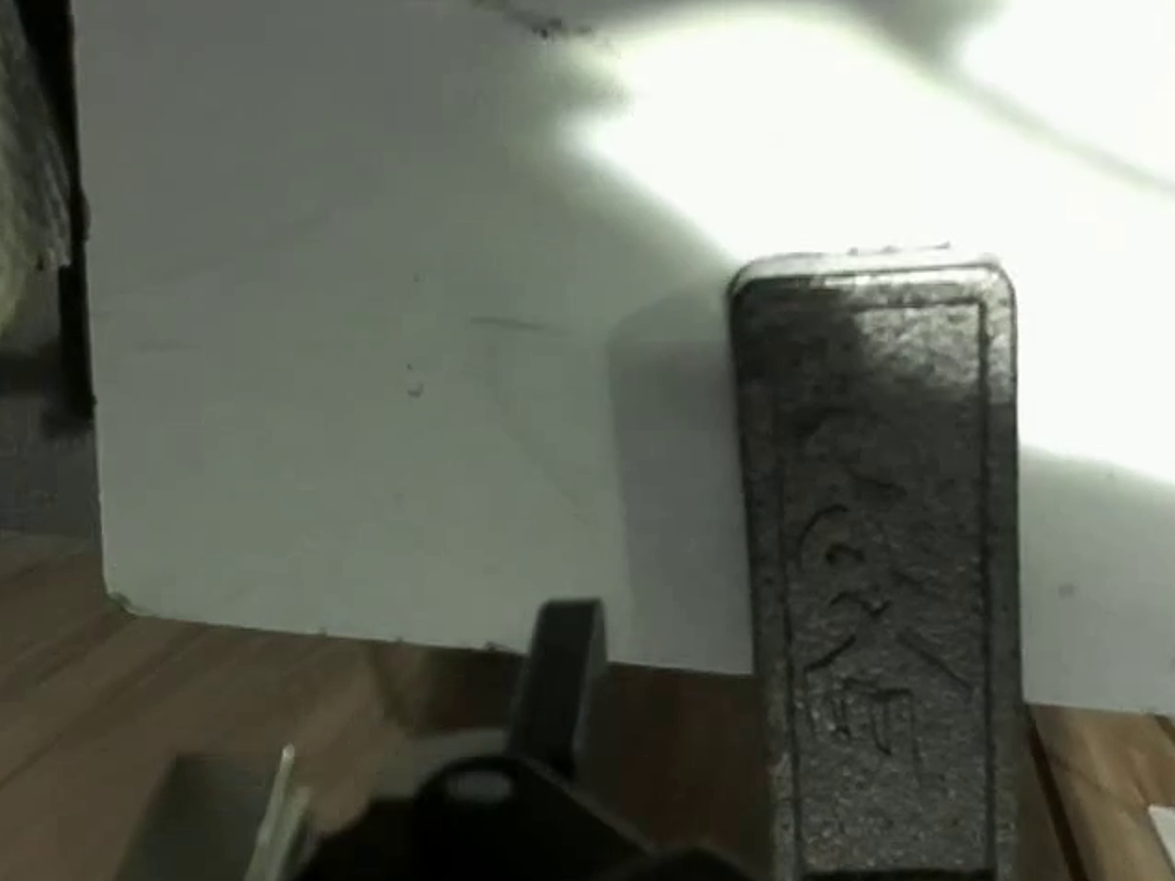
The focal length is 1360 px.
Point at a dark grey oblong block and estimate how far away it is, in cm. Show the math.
Pixel: (875, 340)
Edges: (750, 581), (1015, 576)
Apparent span = √((1015 − 750)² + (581 − 576)²) = 265 px
Physical span ≈ 4.7 cm
Depth = focal length × physical span / apparent span = 1360 × 4.7 / 265 = 24.1 cm
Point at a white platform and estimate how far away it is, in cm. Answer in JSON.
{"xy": [777, 43], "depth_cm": 25.2}
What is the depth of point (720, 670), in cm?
28.1
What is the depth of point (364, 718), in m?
0.876
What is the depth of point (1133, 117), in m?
0.249
